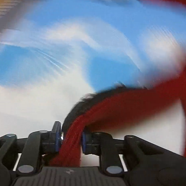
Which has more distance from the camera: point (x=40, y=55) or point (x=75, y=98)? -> Point (x=40, y=55)
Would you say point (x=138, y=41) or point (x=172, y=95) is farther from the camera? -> Point (x=138, y=41)
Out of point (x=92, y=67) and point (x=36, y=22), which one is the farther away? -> Point (x=36, y=22)
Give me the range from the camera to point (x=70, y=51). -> 0.388 m
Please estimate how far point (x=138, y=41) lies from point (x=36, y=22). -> 0.361 m
